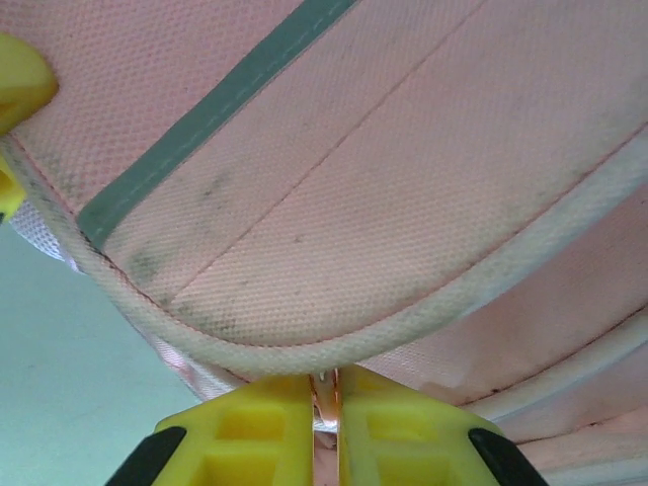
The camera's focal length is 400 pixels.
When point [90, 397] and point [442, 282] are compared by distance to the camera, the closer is point [442, 282].
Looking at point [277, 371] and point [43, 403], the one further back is point [43, 403].
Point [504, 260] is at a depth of 68 millimeters.
